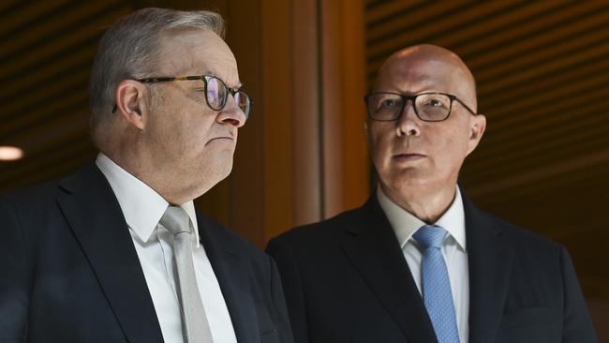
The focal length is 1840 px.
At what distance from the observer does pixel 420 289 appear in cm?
433

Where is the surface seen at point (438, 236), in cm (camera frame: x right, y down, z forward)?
(32, 16, 440)

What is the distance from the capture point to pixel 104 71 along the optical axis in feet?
12.2

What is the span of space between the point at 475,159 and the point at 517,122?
278 mm

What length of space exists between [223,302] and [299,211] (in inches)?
118

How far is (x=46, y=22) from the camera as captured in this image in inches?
303

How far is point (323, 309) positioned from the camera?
170 inches

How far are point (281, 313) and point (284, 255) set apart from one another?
0.54m

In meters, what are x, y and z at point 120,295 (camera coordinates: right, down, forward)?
(-0.33, 0.22, 3.30)

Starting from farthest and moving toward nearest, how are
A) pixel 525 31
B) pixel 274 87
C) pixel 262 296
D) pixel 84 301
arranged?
pixel 525 31 → pixel 274 87 → pixel 262 296 → pixel 84 301

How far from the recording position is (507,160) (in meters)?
9.06

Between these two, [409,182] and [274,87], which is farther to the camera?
[274,87]

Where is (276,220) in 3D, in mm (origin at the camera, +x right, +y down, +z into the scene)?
(-99, 177, 6613)

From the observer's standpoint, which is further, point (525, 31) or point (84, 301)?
point (525, 31)

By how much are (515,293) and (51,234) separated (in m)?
1.45

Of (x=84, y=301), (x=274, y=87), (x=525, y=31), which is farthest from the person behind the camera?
(x=525, y=31)

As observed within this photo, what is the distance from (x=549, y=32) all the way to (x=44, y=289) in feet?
19.1

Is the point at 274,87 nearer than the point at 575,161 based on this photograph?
Yes

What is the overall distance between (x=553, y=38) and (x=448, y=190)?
14.3 feet

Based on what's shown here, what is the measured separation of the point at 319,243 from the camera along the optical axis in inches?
178

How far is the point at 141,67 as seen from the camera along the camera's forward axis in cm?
369

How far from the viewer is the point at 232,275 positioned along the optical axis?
376cm

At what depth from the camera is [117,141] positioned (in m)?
3.68
